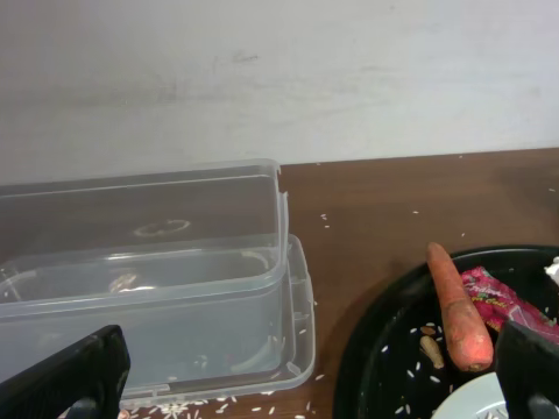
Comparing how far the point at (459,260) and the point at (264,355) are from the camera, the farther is the point at (459,260).
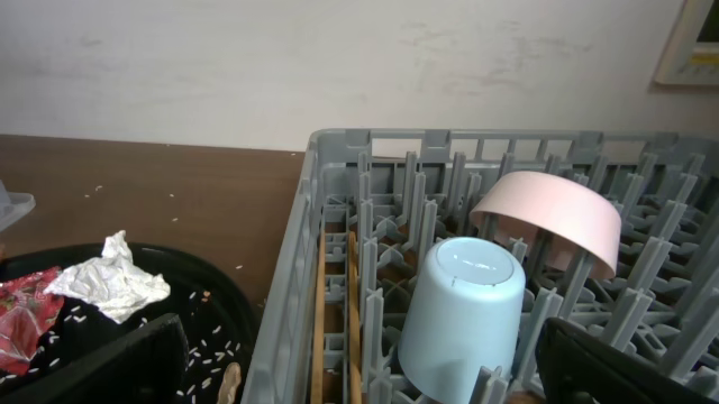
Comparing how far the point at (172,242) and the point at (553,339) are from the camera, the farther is the point at (172,242).
